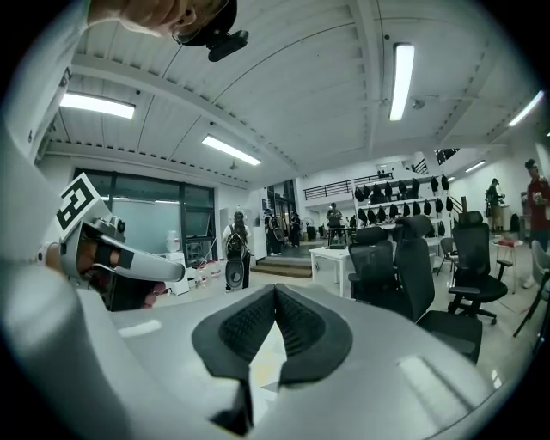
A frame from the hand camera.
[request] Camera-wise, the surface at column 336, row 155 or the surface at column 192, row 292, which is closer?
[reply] the surface at column 192, row 292
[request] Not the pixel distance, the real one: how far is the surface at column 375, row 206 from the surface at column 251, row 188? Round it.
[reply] 3.7m
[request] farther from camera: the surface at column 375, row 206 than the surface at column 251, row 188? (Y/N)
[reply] N
